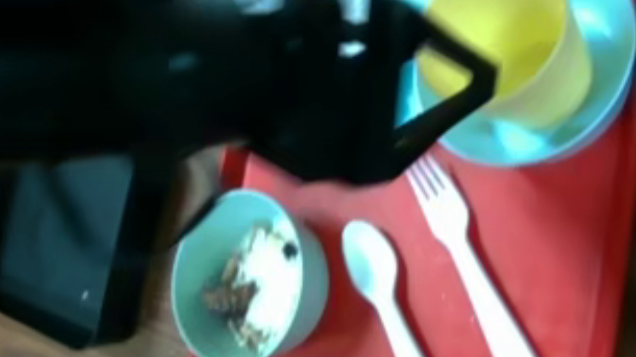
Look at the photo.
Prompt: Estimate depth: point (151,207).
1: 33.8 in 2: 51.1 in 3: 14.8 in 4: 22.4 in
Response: 4: 22.4 in

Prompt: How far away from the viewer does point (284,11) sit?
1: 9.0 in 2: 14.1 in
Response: 1: 9.0 in

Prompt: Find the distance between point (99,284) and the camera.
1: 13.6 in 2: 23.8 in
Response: 2: 23.8 in

